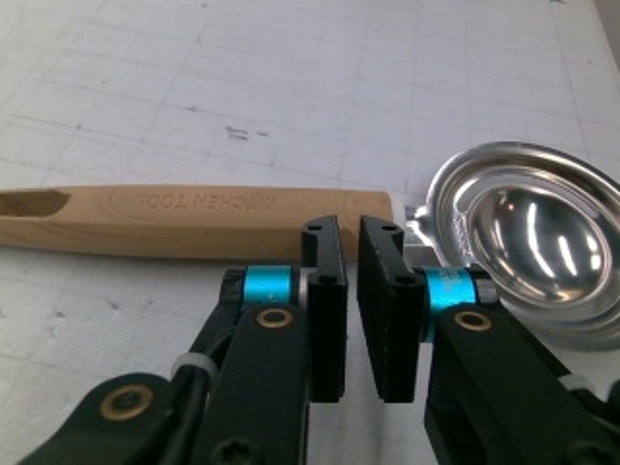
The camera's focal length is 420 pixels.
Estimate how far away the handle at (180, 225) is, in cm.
12.5
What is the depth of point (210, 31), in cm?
18.9
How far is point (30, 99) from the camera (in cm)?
15.5
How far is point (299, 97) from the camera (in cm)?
17.0
